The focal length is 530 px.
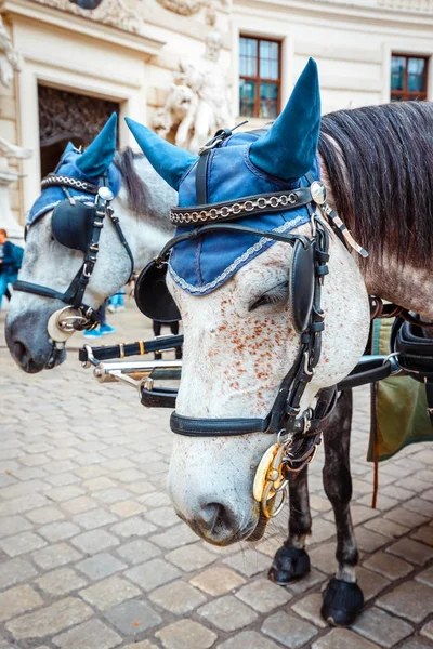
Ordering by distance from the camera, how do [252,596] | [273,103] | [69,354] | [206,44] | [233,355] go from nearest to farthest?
[233,355], [252,596], [69,354], [206,44], [273,103]

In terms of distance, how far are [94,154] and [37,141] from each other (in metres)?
8.79

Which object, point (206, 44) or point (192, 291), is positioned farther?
point (206, 44)

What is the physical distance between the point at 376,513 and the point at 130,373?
62.7 inches

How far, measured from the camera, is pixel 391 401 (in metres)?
2.55

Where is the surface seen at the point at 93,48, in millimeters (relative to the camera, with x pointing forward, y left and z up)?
(11148, 2584, 5818)

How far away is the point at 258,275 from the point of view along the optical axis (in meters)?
1.11

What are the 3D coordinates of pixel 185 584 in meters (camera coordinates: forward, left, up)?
(2.26, 0.13, -1.11)

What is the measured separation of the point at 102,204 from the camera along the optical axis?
2.61m

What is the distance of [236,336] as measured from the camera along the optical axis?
112 cm

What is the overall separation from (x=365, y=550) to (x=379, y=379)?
1020mm

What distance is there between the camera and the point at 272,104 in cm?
1658

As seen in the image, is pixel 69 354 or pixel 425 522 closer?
pixel 425 522

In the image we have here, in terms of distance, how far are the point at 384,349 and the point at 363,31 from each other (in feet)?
58.9

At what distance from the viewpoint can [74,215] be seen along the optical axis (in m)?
2.51

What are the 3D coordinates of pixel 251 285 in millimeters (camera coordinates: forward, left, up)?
(1103, -73, 82)

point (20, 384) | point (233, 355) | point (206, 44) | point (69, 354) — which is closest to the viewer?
point (233, 355)

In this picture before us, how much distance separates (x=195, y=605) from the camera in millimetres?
2121

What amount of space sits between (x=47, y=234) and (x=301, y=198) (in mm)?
1750

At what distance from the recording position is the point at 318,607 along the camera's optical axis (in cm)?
212

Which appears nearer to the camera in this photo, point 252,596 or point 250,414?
point 250,414

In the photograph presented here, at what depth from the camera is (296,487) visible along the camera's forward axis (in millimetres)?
2396

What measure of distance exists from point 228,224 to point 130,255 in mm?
1668
